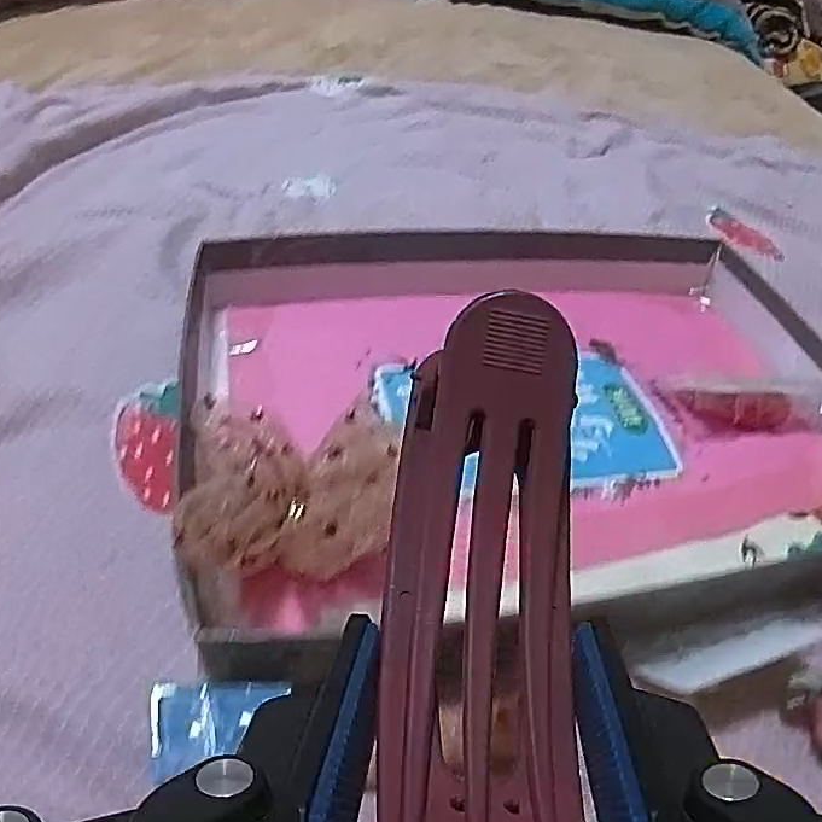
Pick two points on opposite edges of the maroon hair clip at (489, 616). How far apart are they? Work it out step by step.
Physical size ≈ 3.0 cm
Opposite edges: (381, 619), (569, 615)
Size in the image = √((569 - 381)² + (619 - 615)²) = 188 px
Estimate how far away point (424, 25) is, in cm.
86.7
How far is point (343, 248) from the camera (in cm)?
36.5
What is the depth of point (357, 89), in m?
0.587
